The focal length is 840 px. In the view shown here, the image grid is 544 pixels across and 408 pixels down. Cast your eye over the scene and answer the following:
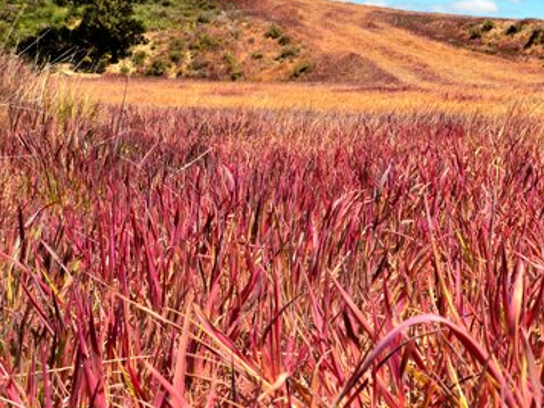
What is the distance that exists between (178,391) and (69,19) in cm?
4282

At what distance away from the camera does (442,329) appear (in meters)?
1.32

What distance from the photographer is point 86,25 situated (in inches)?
1564

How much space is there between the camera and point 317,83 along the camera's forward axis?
3017 centimetres

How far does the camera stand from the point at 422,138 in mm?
5144

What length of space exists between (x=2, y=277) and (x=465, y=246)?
3.42 ft

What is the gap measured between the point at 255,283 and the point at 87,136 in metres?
3.17

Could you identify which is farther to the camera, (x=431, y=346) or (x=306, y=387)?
(x=431, y=346)

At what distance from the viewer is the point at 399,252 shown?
203 centimetres

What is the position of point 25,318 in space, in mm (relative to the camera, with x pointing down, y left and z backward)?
(186, 398, -1462)

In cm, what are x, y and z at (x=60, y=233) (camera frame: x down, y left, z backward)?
(6, 48, -204)

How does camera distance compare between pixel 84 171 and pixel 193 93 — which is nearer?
pixel 84 171

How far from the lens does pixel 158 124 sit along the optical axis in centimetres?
666

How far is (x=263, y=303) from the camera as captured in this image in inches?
66.9

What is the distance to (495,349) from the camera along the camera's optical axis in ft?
4.26

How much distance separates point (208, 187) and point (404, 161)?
1.06 metres

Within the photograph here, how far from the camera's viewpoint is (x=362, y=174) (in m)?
3.33

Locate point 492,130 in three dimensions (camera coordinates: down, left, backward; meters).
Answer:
(-0.46, -1.37, -5.10)

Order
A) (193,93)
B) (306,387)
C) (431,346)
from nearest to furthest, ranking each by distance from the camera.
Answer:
1. (306,387)
2. (431,346)
3. (193,93)

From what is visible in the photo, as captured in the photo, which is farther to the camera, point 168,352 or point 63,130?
point 63,130

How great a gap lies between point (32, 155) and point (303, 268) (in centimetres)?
212

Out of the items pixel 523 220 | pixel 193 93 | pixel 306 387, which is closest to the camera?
pixel 306 387

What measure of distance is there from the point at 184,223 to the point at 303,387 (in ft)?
3.01
